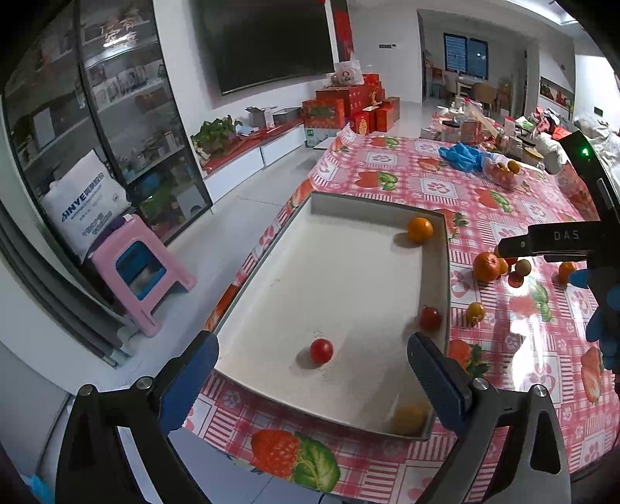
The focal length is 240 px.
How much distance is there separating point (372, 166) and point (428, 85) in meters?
5.39

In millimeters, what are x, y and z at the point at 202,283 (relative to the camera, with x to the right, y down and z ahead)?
(-540, 88, 1086)

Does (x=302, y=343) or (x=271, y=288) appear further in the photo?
(x=271, y=288)

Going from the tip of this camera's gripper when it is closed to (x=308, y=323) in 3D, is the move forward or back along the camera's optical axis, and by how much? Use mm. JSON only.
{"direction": "forward", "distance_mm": 120}

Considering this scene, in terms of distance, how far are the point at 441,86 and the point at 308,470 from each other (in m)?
6.08

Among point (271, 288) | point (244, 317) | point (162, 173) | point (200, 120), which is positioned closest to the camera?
point (244, 317)

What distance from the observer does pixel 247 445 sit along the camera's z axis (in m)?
0.17

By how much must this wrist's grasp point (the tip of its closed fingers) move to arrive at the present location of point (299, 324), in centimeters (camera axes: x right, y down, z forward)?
(-1.3, 2.9, 12.0)

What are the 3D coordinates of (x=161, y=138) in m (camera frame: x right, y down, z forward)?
(-0.853, -0.717, 1.013)

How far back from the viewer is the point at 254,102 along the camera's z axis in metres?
1.70

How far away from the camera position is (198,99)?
1.28 meters

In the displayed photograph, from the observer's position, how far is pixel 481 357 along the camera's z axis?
0.19 m

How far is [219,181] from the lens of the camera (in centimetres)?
145.0

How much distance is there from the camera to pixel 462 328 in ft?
0.73

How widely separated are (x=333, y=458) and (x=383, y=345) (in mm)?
120

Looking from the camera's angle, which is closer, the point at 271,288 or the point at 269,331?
the point at 269,331

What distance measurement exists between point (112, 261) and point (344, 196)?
90.3 cm

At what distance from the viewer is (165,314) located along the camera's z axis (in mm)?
976

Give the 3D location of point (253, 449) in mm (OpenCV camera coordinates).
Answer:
(-53, 166, 164)

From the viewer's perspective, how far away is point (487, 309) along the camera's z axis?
23.0 cm

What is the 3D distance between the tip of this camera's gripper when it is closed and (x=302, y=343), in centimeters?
11.4

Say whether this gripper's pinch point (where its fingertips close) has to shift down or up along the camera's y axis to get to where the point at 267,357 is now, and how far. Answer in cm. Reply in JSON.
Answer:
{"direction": "down", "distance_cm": 5.8}

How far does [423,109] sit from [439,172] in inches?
161.53

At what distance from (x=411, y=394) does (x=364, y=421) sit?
0.05 meters

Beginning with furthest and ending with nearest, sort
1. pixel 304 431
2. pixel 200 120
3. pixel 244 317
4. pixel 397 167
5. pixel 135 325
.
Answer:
pixel 200 120 → pixel 135 325 → pixel 397 167 → pixel 244 317 → pixel 304 431

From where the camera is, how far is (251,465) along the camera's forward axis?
152mm

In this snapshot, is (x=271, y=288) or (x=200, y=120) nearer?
(x=271, y=288)
